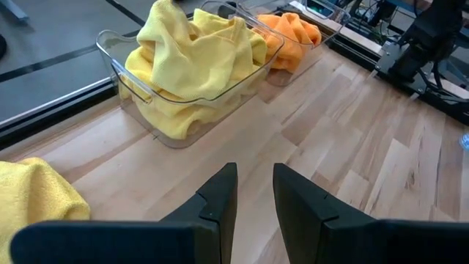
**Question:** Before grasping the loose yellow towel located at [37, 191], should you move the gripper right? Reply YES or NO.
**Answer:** NO.

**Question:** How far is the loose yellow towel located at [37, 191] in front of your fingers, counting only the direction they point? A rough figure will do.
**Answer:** 11 cm.

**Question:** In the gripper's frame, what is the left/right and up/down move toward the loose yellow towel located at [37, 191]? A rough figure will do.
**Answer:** Left: 21 cm and down: 8 cm.

